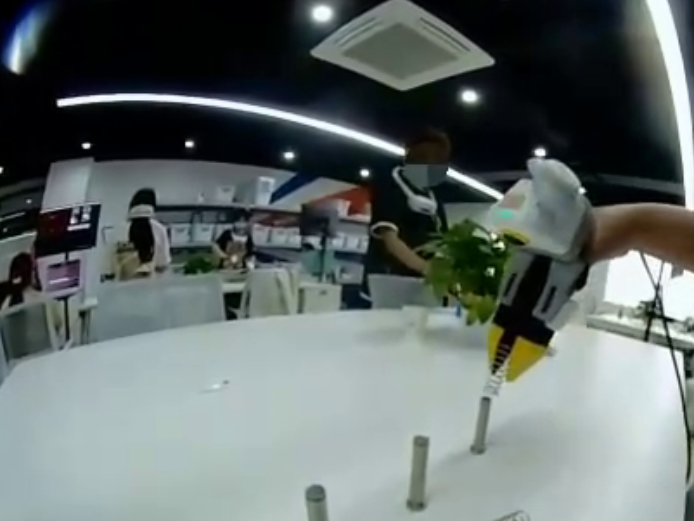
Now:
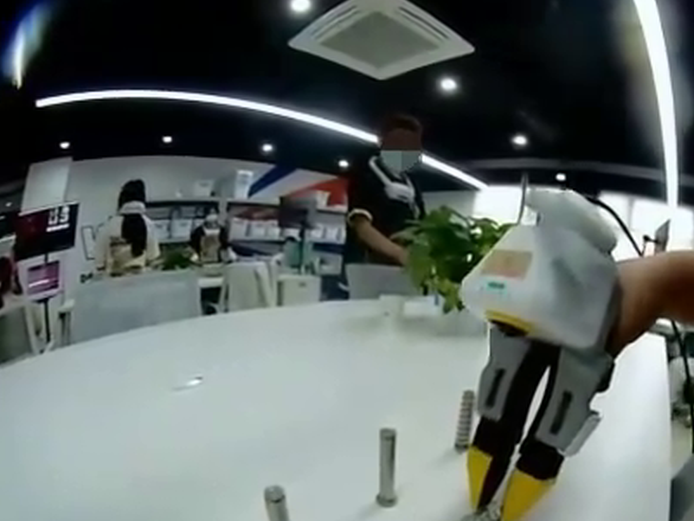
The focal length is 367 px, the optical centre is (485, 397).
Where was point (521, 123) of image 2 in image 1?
[541, 135]
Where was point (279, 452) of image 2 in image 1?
[309, 456]
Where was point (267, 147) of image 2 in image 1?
[288, 155]
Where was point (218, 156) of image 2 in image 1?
[241, 162]
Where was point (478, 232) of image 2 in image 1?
[501, 246]
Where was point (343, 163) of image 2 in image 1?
[364, 173]
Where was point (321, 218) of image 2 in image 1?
[342, 228]
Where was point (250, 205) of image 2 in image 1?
[271, 211]
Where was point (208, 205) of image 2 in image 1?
[231, 210]
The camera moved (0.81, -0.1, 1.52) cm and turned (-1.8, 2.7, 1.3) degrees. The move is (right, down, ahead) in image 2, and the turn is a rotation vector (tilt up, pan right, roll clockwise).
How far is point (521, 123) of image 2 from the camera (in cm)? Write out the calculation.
Same point in image 1: (541, 135)
Lens distortion: too large to triangulate
Depth by eye ≈ 329.2 cm
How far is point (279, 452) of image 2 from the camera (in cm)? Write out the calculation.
Same point in image 1: (309, 456)
Lens distortion: too large to triangulate
Depth by eye ≈ 29.8 cm
